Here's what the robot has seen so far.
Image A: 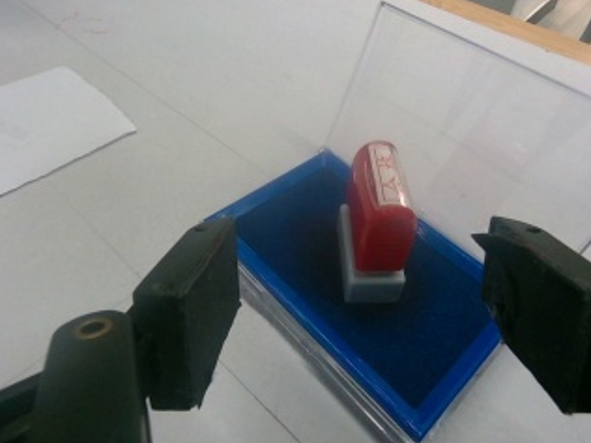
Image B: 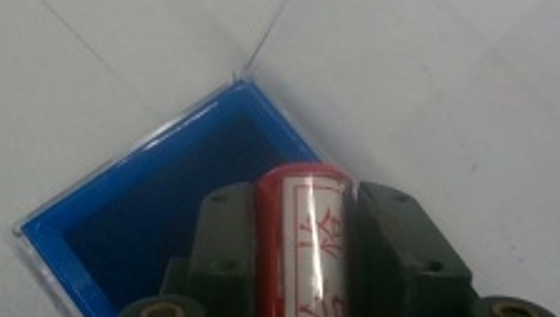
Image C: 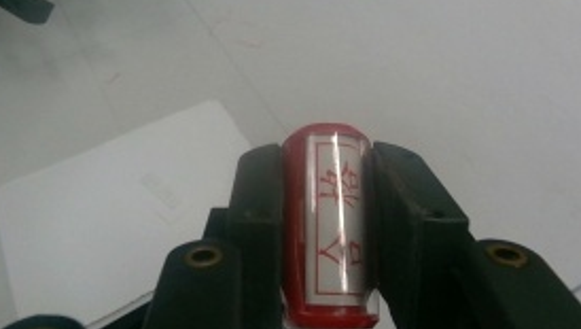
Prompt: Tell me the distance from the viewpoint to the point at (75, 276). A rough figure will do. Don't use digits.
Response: Twenty-four centimetres

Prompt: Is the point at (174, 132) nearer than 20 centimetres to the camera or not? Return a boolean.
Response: False

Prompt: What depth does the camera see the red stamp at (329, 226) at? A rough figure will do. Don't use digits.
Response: Nine centimetres

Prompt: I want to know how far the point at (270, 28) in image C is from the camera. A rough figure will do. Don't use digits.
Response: Thirty-six centimetres

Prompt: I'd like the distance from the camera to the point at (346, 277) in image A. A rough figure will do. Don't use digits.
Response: Seventeen centimetres

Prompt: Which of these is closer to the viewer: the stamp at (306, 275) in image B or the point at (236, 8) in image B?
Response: The stamp at (306, 275) in image B

